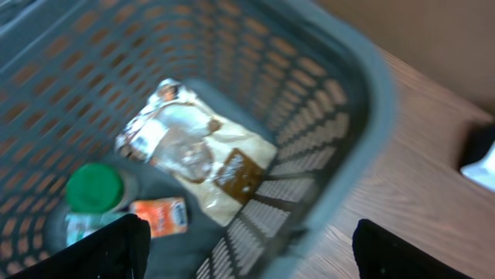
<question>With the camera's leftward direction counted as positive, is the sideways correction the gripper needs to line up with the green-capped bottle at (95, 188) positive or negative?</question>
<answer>positive</answer>
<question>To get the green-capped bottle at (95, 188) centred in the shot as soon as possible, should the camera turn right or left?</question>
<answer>left</answer>
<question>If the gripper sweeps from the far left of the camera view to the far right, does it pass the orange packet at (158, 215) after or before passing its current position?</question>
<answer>before</answer>
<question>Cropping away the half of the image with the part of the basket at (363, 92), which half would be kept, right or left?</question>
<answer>left</answer>
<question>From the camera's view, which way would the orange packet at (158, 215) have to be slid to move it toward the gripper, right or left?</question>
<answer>right</answer>
